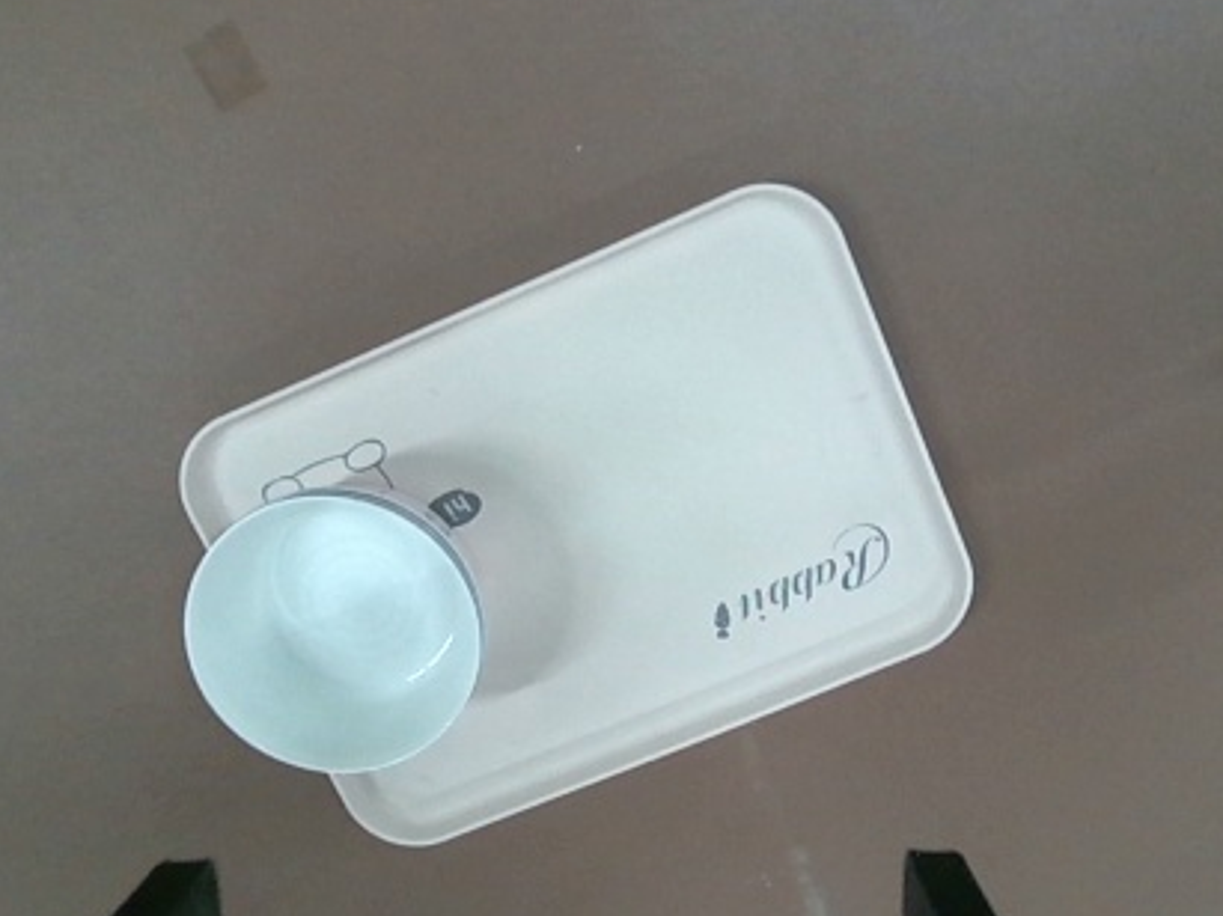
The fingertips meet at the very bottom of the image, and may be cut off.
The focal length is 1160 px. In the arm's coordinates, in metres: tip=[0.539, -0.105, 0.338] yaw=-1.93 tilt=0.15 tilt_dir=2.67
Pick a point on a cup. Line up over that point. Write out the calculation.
Cup: pixel (337, 620)
Where the gripper would land: (628, 395)
Gap right in the image ~ -0.130 m
Gap up in the image ~ -0.095 m
Image right, in the arm's axes = (cos(yaw), sin(yaw)) = (cos(-1.93), sin(-1.93)) = (-0.352, -0.936)
Image up, in the arm's axes = (-sin(yaw), cos(yaw)) = (0.936, -0.352)
Move = gap right * image right + gap up * image up = -0.130 * (-0.352, -0.936) + (-0.095) * (0.936, -0.352) = (-0.043, 0.155) m
New position = tip + move = (0.539, -0.105) + (-0.043, 0.155) = (0.496, 0.050) m
Distance to move = sqrt((-0.043)**2 + 0.155**2) = 0.161 m
Already lined up (within 0.02 m)? 0.161 >= 0.02, so no
